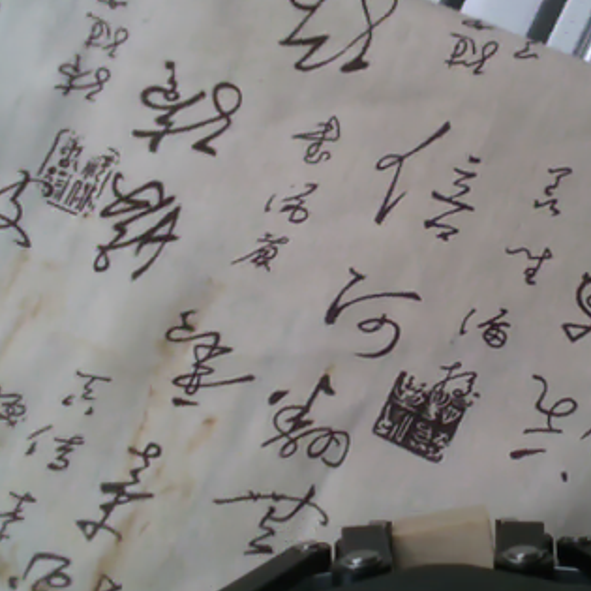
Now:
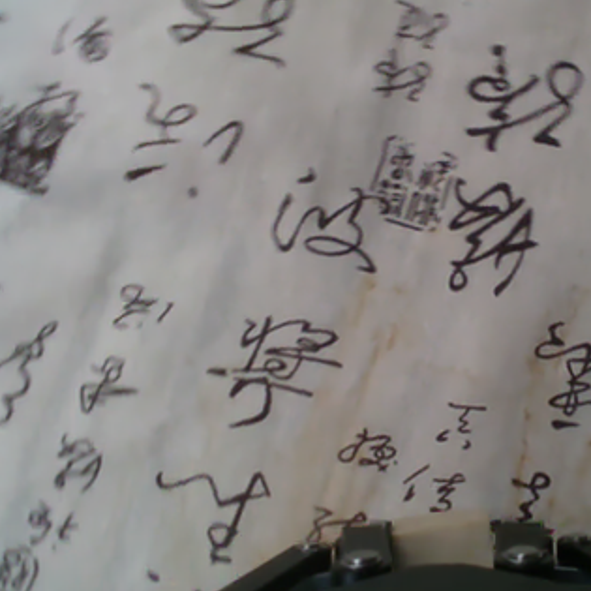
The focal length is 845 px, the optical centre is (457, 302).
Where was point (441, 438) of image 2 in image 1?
[66, 402]
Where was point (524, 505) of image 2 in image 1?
[134, 471]
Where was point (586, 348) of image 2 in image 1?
[214, 336]
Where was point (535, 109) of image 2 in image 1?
[198, 121]
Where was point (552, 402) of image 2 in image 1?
[175, 381]
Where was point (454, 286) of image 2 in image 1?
[98, 267]
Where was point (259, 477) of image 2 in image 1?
out of view
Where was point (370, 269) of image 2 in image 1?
[25, 244]
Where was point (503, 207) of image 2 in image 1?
[153, 202]
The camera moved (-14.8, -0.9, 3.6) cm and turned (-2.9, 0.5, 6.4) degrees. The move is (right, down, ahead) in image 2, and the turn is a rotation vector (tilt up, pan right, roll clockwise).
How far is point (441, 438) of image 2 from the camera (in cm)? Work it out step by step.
Same point in image 1: (66, 402)
Lens distortion: small
With the camera's turn undone = (66, 402) rotated by (2.9, -0.5, -6.4) degrees = (71, 402)
Shift in x = 71 - 441 = -370 px
Pixels from centre = 71 - 457 = -386 px
Depth = (focal length * move right - pixels from centre * move ahead) / shift = (845 * (-14.8) - (-386) * 3.6) / (-370) = (-12506 - (-1389.6)) / (-370) = -11116.4 / (-370) = 30.0 cm
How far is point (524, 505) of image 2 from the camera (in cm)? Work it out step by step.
Same point in image 1: (134, 471)
Lens distortion: small
With the camera's turn undone = (134, 471) rotated by (2.9, -0.5, -6.4) degrees = (147, 462)
Shift in x = 147 - 524 = -377 px
Pixels from centre = 147 - 457 = -310 px
Depth = (focal length * move right - pixels from centre * move ahead) / shift = (845 * (-14.8) - (-310) * 3.6) / (-377) = (-12506 - (-1116)) / (-377) = -11390 / (-377) = 30.2 cm
